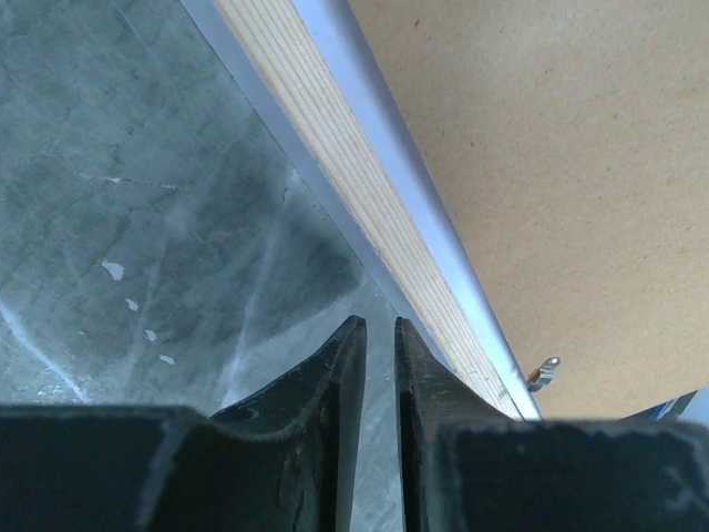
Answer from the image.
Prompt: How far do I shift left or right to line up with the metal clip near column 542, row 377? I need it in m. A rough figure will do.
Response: 0.07 right

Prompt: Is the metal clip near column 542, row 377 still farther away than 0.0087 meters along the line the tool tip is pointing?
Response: yes

